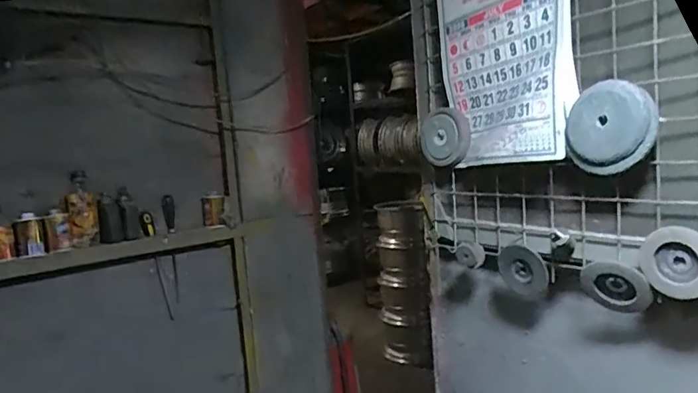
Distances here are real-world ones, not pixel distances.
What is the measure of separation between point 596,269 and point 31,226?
1.085 meters

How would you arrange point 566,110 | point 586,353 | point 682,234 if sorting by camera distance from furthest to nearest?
point 586,353 > point 566,110 > point 682,234

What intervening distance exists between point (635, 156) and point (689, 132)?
0.068 m

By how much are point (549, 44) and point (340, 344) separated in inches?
40.11

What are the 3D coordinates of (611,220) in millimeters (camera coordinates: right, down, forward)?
(389, 35, 762)

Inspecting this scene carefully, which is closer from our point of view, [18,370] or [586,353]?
[586,353]

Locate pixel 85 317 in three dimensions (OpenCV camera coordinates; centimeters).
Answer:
(-61.8, 28.4, 120.5)

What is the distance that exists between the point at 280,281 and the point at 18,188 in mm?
675

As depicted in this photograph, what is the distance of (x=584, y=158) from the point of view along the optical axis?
0.722m

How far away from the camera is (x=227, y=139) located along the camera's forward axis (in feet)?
4.333

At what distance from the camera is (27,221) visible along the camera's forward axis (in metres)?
1.077

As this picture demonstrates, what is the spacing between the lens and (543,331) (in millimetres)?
909

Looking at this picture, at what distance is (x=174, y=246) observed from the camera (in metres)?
1.277

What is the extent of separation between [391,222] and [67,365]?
1.868 m

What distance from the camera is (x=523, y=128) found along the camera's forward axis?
31.63 inches

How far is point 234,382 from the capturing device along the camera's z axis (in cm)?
138.5

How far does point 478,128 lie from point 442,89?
4.45 inches

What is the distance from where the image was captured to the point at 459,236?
1008 millimetres

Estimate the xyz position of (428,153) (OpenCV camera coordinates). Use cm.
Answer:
(15.2, -8.2, 98.8)

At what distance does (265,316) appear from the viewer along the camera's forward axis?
1.430 m

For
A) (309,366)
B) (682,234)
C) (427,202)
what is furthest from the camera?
(309,366)

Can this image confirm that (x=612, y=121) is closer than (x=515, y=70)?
Yes

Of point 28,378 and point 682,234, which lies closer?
point 682,234
